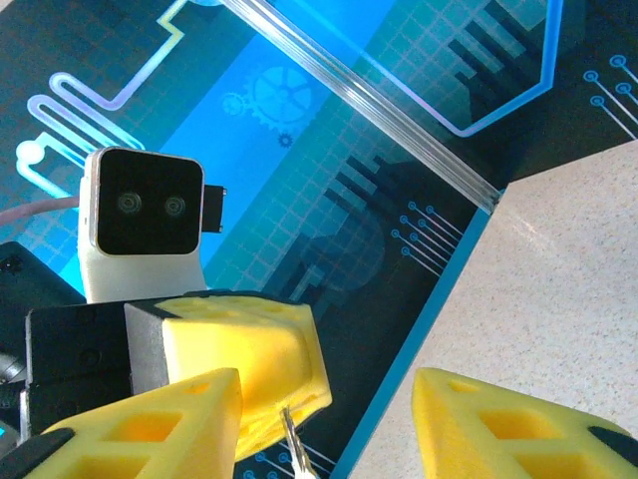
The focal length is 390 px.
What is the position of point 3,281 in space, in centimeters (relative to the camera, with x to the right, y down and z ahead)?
(-15.1, 1.8, 18.4)

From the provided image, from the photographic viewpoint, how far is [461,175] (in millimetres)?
850

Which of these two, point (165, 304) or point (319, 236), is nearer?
point (165, 304)

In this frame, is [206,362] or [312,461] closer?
[206,362]

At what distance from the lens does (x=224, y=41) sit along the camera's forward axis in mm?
772

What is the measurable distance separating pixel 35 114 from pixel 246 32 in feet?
1.37

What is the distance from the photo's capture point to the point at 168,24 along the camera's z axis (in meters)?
0.74

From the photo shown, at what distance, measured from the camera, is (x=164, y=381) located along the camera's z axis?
104 millimetres

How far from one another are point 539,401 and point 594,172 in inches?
26.38

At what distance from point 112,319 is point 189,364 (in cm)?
6.0

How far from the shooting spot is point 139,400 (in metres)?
0.07

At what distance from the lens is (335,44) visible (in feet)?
2.50

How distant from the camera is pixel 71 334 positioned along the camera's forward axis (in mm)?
132

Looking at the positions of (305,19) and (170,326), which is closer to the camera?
(170,326)

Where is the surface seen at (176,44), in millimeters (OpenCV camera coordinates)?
(-277, -384, 746)

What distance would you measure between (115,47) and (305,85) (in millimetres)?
363

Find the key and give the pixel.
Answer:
[289, 441]

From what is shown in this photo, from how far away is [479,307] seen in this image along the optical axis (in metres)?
0.64
